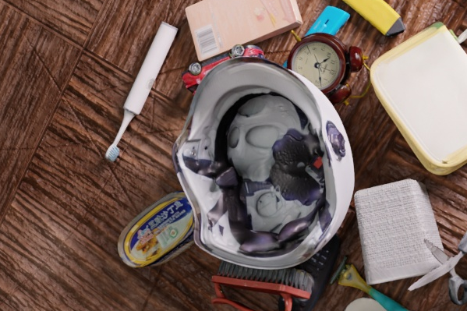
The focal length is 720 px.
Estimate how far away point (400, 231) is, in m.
0.83
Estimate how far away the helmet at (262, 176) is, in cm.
90.1
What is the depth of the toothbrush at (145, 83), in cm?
105.4
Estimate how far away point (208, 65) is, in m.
0.97
